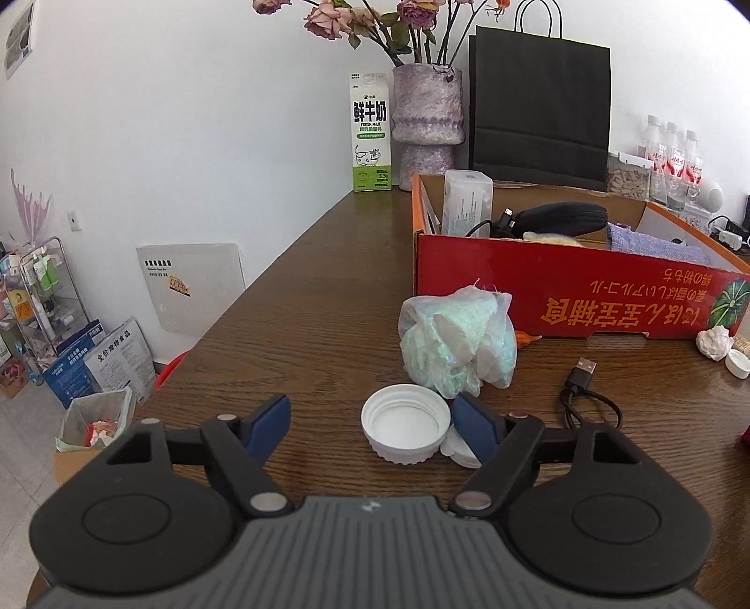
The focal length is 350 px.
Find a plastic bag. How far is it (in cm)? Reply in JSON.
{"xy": [457, 339], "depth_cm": 15.3}
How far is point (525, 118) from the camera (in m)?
0.501
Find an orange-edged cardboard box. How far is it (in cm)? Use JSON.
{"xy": [566, 290], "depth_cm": 20.3}
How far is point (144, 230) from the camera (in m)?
0.921
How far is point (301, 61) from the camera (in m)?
0.608
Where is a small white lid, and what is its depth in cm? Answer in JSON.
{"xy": [454, 447], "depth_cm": 15.1}
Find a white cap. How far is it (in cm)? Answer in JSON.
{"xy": [404, 419], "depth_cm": 16.0}
